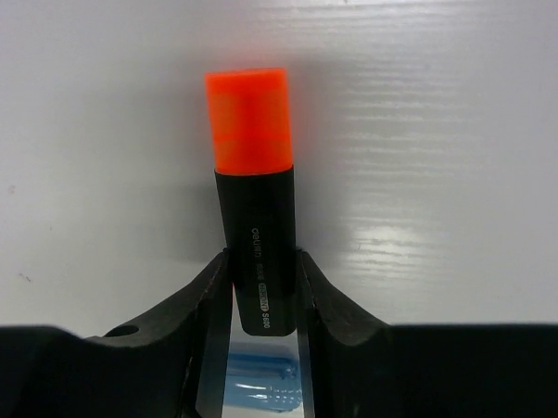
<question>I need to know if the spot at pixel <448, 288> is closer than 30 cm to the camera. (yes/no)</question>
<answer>yes</answer>
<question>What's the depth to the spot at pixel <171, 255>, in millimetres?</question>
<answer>155 mm</answer>
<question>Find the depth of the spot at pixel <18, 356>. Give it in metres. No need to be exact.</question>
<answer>0.03 m</answer>
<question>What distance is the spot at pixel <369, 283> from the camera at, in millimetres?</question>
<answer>156 mm</answer>
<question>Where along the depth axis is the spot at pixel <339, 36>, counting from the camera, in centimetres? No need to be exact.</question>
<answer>12 cm</answer>
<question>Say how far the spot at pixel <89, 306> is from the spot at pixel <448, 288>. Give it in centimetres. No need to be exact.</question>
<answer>16 cm</answer>
